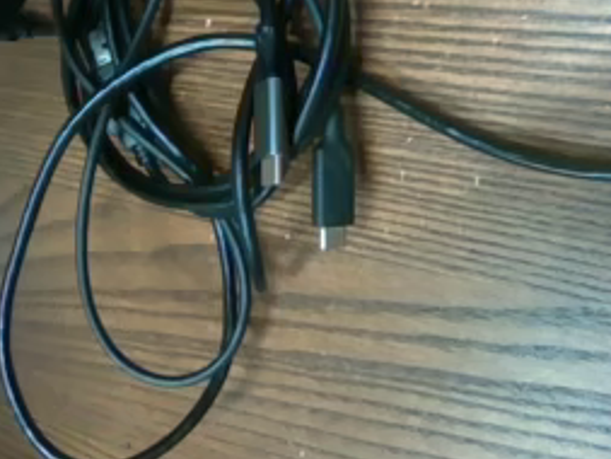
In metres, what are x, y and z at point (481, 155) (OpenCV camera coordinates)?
(0.047, -0.020, 0.212)

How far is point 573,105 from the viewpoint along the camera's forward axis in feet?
0.641

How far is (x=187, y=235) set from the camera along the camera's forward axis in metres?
0.282

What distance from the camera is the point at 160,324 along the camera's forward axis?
30.5 cm

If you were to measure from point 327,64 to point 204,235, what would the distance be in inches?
3.51

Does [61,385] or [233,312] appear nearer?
[233,312]

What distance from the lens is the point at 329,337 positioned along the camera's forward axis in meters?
0.261

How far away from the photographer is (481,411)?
0.238m

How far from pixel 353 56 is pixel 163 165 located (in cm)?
8.3

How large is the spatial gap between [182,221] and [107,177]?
38 mm

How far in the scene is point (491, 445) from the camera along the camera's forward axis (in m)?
0.239

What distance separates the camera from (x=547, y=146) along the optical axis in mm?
202

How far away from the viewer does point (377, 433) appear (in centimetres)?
26.2

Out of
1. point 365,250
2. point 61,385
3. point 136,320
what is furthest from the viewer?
point 61,385

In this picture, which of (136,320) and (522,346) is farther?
(136,320)

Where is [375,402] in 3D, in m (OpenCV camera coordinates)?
(0.023, 0.057, 0.259)

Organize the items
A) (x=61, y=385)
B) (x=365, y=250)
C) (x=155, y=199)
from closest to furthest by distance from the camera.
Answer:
(x=365, y=250) → (x=155, y=199) → (x=61, y=385)

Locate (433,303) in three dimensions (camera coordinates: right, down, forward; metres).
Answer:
(0.038, 0.022, 0.235)

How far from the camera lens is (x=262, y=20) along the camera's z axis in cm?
22.2

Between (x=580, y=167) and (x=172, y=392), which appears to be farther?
(x=172, y=392)

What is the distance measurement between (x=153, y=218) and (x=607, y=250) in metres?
0.159

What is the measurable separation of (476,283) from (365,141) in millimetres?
52

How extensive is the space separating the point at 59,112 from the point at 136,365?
10.6cm
